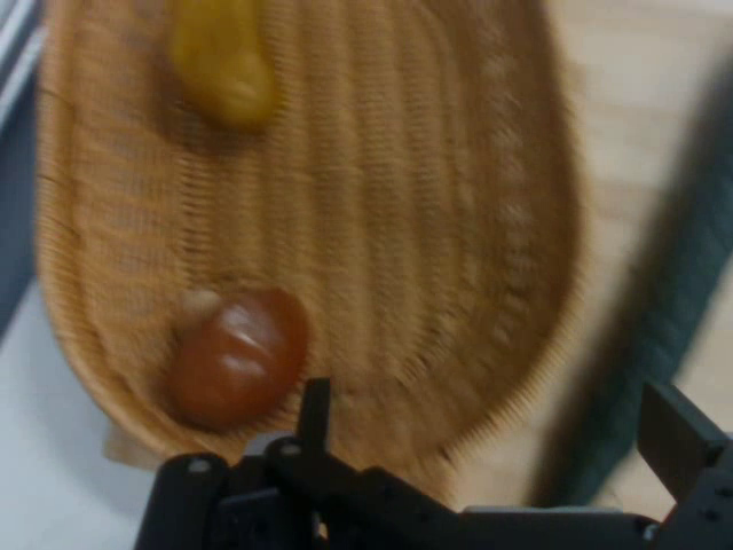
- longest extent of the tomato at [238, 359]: 8.3 cm
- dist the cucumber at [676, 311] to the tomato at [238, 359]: 22.7 cm
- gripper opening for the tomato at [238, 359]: 5.9 cm
